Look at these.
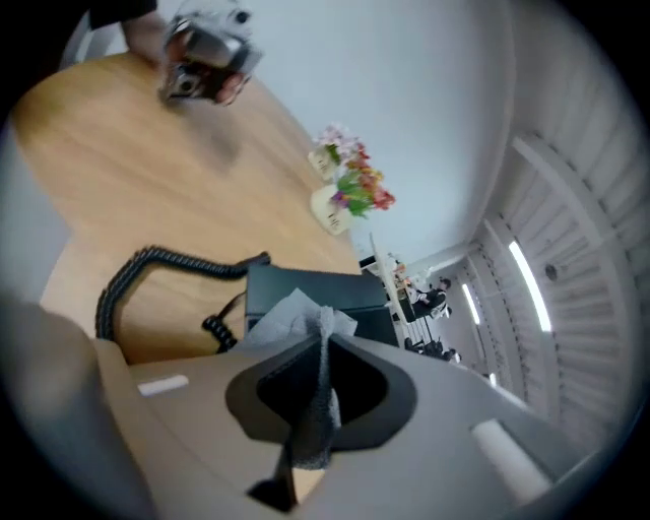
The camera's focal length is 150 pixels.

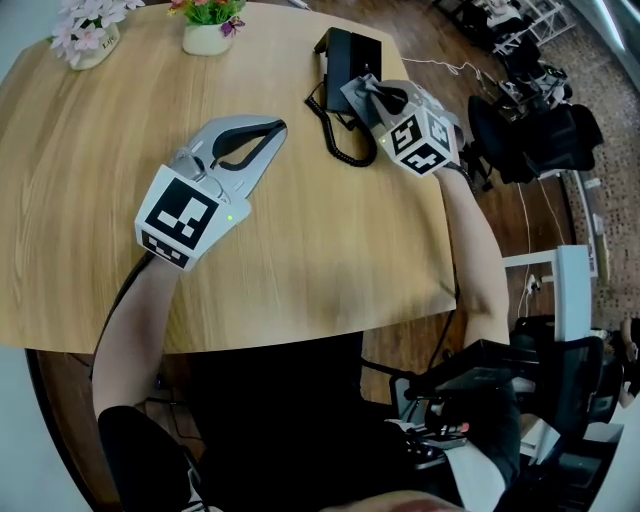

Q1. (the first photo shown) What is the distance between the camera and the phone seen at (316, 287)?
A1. about 16 centimeters

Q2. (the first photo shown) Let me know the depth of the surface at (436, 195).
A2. about 167 centimeters

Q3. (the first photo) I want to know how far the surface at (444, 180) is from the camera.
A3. about 145 centimeters

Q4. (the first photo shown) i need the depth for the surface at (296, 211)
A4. about 30 centimeters

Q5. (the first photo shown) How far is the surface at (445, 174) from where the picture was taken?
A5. about 138 centimeters

